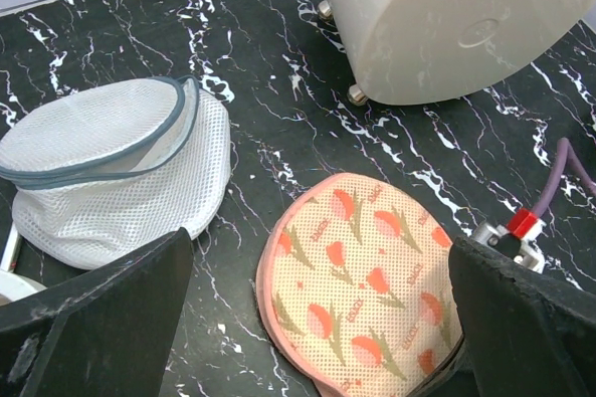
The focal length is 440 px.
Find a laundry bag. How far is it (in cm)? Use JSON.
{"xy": [114, 158], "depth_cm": 31.6}
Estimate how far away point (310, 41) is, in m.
0.517
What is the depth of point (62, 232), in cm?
33.1
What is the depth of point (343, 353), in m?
0.353
